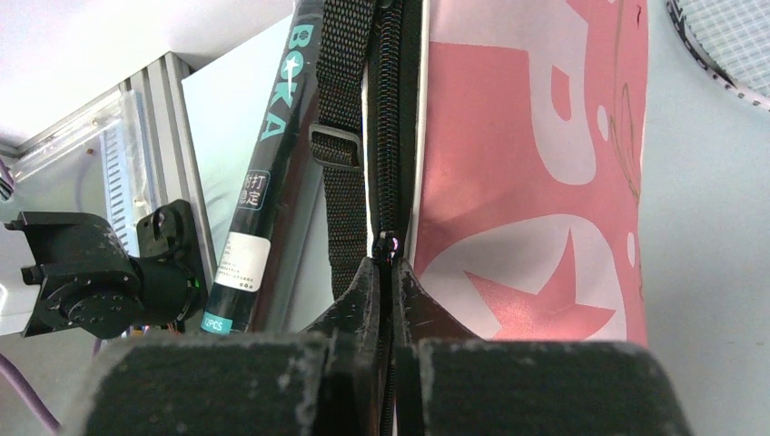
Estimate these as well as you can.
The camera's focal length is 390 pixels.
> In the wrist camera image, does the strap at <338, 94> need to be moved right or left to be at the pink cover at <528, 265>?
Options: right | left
right
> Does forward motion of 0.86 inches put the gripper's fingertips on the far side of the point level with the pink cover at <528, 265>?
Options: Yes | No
Yes
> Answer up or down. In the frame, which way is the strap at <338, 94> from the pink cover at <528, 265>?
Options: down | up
up
